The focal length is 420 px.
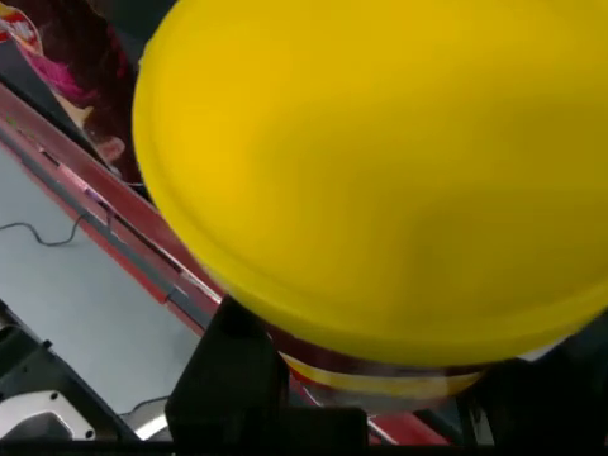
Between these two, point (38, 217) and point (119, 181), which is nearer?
point (119, 181)

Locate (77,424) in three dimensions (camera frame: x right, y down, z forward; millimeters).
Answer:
(-226, 198, 433)

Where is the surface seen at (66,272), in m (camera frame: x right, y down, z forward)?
(-0.768, 0.147, 1.405)

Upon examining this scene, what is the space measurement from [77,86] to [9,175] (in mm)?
1561

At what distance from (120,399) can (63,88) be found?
3.804ft

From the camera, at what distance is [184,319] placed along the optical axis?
122.6 cm

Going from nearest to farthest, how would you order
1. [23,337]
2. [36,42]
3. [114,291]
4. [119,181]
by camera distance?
[36,42] < [119,181] < [23,337] < [114,291]

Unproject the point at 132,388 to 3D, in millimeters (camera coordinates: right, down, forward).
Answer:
(-491, 462, 1232)

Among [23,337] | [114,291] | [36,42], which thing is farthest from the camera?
[114,291]

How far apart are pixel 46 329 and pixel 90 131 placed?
4.046ft

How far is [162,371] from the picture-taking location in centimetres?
124.0

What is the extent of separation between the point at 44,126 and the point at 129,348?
0.961 metres

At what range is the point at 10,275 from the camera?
4.602 ft

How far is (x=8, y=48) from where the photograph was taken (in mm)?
540

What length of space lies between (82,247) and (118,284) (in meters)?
0.203

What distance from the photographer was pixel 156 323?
1286 millimetres

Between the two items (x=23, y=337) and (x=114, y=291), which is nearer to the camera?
(x=23, y=337)

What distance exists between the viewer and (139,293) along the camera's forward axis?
133.3 cm

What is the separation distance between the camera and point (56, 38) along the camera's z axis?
259mm

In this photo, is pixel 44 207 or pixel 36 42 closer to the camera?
pixel 36 42

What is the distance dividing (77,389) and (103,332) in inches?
36.39

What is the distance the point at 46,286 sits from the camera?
1.387m

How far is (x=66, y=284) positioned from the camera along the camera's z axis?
138.6 cm
